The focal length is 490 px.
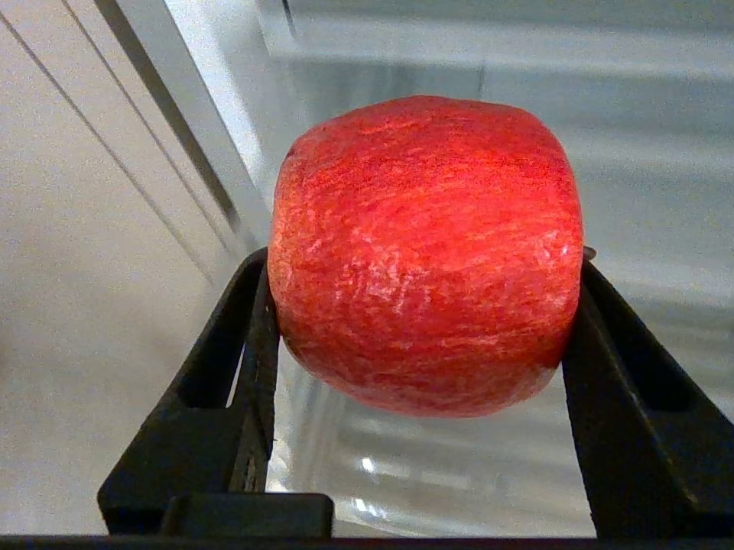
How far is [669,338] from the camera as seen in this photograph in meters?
0.406

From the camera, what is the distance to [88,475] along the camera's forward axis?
1165 mm

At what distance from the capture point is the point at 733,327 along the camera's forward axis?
38.8 cm

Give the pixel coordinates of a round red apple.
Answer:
[426, 253]

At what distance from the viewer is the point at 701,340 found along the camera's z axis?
40.2 centimetres
